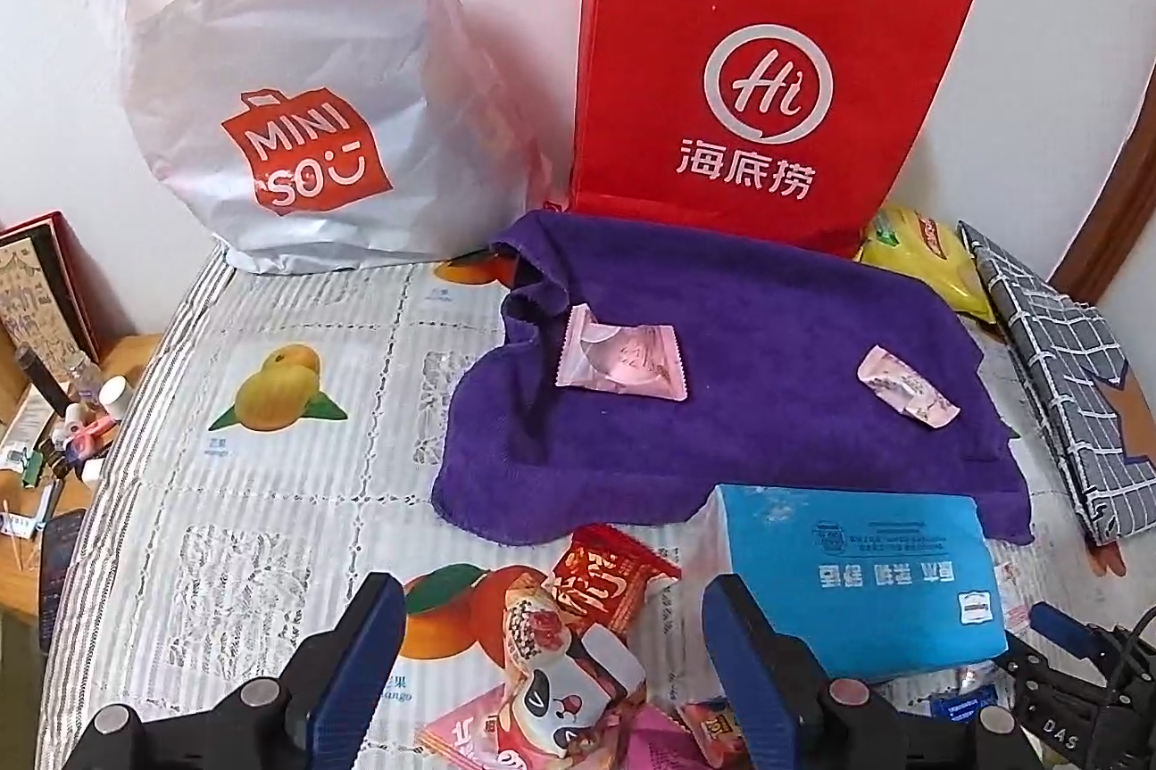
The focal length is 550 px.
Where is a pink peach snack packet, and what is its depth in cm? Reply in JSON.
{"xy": [619, 360], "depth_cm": 29.5}
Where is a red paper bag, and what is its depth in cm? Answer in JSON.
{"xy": [763, 62], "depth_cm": 25.3}
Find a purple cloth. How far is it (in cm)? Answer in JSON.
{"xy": [777, 327], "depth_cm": 35.6}
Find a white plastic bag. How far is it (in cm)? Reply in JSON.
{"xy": [306, 86], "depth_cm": 22.2}
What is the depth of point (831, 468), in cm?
29.2
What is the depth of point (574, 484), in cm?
23.9
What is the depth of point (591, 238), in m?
0.36
